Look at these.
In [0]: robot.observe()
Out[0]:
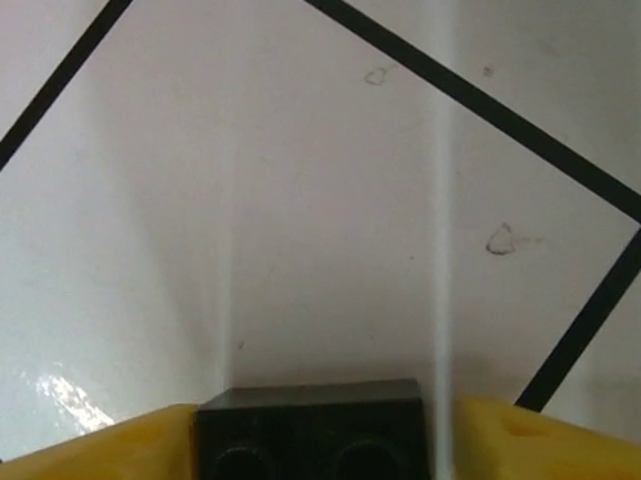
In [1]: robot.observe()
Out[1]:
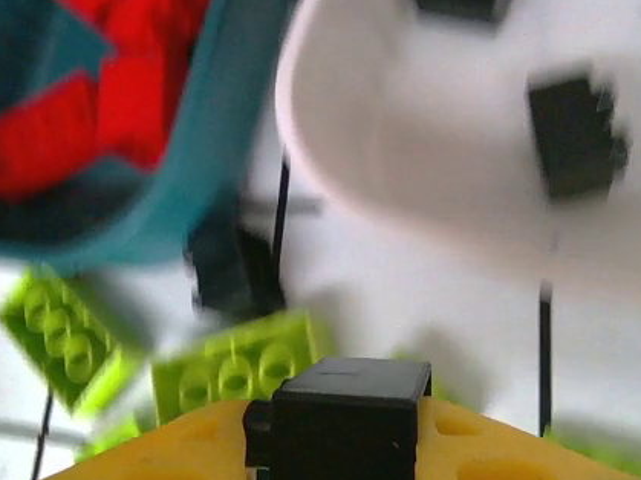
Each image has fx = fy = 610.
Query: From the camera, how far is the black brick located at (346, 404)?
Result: 0.076 metres.
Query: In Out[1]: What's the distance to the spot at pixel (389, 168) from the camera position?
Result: 0.227 metres.
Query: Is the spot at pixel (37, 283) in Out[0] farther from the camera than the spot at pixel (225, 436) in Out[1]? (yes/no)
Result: Yes.
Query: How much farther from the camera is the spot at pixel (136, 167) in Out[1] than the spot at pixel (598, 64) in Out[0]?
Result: 0.169 metres.
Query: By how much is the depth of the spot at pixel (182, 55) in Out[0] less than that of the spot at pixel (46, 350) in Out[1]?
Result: 0.138 metres.
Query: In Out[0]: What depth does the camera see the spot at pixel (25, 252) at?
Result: 0.107 metres.
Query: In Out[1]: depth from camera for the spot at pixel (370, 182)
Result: 0.224 metres.
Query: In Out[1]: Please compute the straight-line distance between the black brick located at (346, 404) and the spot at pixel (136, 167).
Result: 0.217 metres.
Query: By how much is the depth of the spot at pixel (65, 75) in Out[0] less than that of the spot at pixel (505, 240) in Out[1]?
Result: 0.097 metres.
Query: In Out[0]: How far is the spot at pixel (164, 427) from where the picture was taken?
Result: 0.082 metres.
